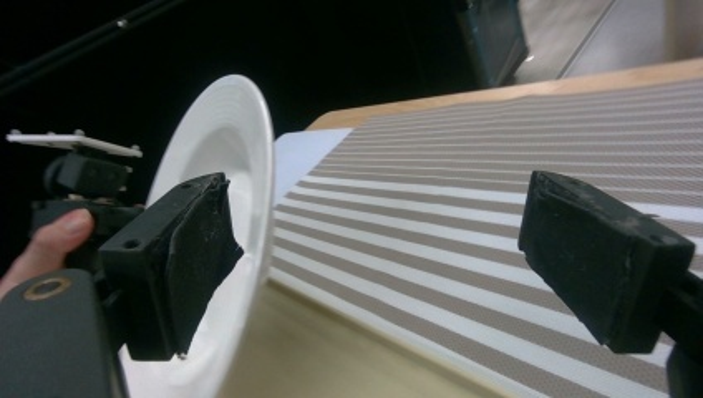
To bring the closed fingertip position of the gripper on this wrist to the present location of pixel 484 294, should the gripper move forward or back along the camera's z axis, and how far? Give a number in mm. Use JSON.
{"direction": "forward", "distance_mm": 115}

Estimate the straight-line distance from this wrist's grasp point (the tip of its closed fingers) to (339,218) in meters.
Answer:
0.262

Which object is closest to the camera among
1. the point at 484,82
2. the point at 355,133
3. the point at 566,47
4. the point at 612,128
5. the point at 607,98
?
the point at 612,128

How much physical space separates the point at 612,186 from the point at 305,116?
112.7 cm

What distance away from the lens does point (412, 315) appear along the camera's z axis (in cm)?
24.1

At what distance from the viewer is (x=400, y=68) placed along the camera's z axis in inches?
54.95

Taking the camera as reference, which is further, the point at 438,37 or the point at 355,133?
the point at 438,37

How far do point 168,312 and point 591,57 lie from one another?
2.221 meters

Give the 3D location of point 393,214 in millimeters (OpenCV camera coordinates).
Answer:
(40, 15, 335)

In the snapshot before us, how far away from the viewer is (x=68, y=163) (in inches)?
11.67

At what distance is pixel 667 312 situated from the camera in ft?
0.202

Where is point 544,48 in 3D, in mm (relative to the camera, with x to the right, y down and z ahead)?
(1111, -860, 2053)

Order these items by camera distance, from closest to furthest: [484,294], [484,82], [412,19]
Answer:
[484,294]
[412,19]
[484,82]

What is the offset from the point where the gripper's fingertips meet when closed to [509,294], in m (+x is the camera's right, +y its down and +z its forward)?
(0.088, 0.052, 0.106)

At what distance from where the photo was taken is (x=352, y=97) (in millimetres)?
1351

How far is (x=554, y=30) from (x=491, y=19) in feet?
2.588

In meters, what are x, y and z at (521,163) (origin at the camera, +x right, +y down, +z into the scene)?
(0.146, -0.030, 0.308)

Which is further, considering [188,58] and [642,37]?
[642,37]

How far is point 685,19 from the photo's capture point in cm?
119.4

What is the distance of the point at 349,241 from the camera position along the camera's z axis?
0.336 meters

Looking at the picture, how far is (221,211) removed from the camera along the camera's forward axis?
0.319 ft

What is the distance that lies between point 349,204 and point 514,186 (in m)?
0.166

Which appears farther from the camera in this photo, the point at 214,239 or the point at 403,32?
the point at 403,32

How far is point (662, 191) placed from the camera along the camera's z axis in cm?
22.3

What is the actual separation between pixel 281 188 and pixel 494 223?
12.31 inches

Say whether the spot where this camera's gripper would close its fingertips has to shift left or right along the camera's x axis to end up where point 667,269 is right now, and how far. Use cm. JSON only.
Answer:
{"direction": "right", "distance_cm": 4.4}

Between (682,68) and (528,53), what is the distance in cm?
194.9
